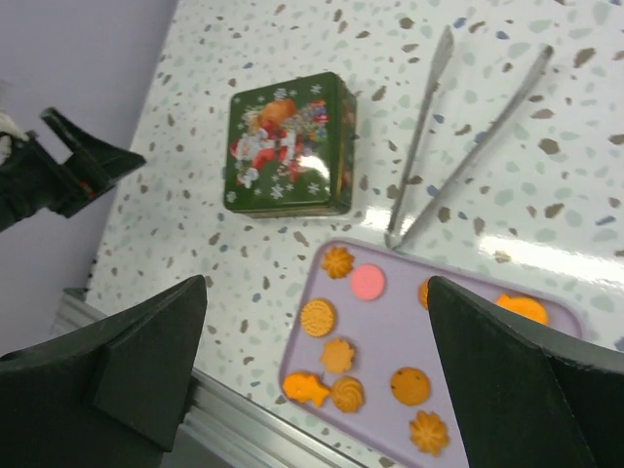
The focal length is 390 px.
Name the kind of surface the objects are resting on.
A white tabletop with speckled, terrazzo-like spots
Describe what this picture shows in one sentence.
A robot gripper is over a speckled surface that holds a green Christmas-themed tin, metal tongs, and a light purple tray of mostly orange, cookie-like pieces.
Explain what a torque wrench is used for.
A torque wrench is used to tighten a nut or bolt to a specific torque.
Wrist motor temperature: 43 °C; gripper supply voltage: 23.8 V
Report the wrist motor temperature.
43 °C
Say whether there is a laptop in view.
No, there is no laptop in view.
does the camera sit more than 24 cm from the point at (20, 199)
Yes
